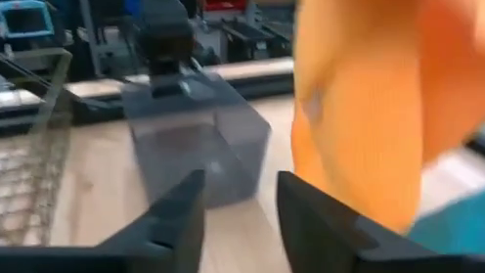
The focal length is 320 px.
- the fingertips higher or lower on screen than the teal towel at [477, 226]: higher
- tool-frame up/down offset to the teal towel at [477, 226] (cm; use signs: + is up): -8.4
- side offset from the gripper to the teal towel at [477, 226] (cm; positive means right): +17.0
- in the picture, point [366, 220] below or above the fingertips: below
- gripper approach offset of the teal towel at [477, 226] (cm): 8.2
